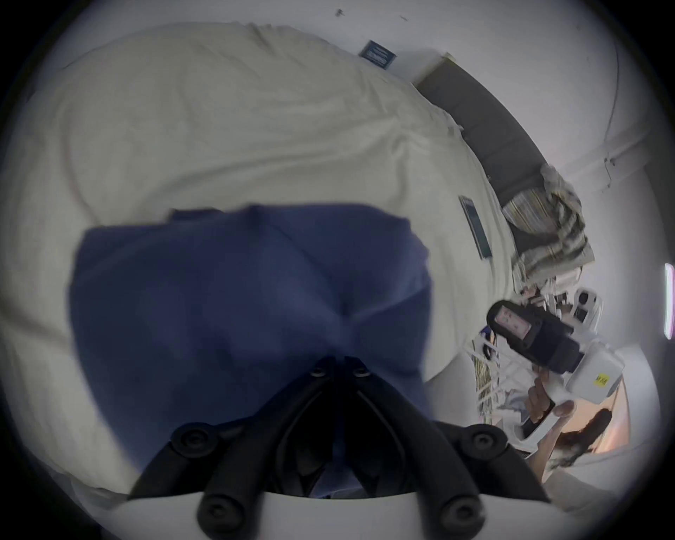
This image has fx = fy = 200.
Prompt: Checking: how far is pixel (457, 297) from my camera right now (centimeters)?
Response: 28.2 centimeters

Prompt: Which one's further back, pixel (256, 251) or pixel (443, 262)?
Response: Pixel (443, 262)

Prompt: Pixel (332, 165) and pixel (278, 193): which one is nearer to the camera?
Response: Pixel (278, 193)

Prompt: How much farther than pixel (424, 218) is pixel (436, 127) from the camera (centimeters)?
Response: 22.4 centimeters

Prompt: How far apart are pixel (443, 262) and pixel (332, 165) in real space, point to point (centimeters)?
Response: 21.0 centimeters

